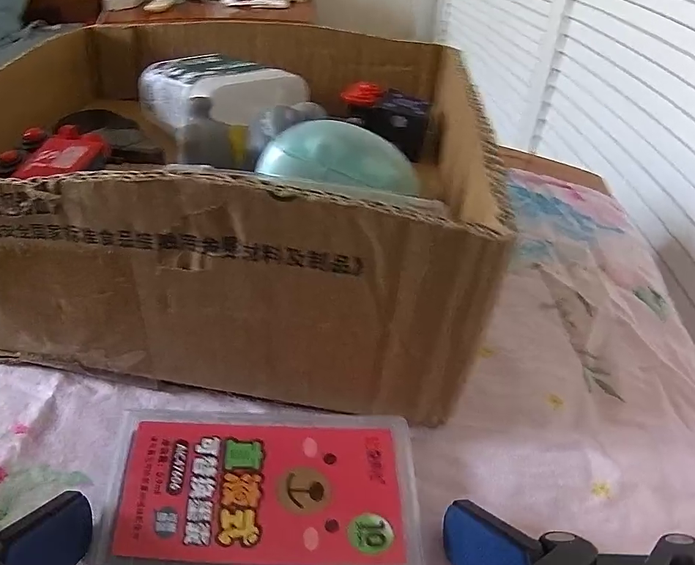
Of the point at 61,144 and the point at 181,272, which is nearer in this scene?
the point at 181,272

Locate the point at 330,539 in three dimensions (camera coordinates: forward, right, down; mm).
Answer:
(129, -3, 65)

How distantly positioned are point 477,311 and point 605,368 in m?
0.104

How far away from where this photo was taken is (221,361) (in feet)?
0.519

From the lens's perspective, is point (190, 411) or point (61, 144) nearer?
point (190, 411)

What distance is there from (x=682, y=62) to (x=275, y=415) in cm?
46.2

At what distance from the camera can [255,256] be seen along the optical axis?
0.441 feet

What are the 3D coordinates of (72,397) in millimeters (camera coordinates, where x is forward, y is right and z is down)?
(164, -92, 37)

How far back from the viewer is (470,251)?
128 mm

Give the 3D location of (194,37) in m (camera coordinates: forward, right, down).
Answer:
(0.328, -0.094, -0.166)

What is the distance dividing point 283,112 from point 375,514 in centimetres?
15.7

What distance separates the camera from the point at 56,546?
9.7 centimetres

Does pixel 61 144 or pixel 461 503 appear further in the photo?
pixel 61 144

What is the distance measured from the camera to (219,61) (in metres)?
0.298

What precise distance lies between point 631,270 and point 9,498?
30.2 cm

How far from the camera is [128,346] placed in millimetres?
159

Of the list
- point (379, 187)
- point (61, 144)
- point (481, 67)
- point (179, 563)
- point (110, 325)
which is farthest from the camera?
point (481, 67)

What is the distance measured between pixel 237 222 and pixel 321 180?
0.057 meters

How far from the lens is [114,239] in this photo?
5.30 inches

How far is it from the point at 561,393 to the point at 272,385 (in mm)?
108

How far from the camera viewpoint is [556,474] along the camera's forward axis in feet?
0.531

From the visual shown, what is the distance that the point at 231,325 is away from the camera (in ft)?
0.488

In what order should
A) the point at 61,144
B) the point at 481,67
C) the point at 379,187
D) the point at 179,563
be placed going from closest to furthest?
the point at 179,563, the point at 379,187, the point at 61,144, the point at 481,67
